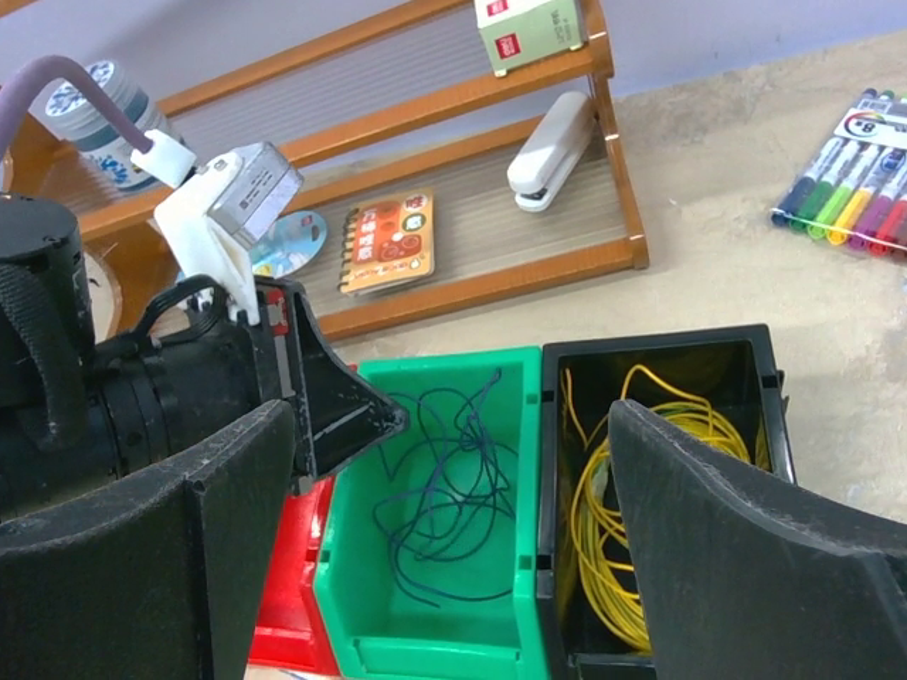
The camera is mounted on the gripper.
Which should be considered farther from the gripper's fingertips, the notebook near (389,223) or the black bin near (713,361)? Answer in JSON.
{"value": "notebook"}
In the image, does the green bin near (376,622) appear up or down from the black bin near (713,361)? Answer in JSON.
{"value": "down"}
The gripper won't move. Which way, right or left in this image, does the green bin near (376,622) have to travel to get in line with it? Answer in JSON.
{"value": "right"}
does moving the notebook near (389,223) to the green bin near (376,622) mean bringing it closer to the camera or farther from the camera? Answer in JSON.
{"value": "closer"}
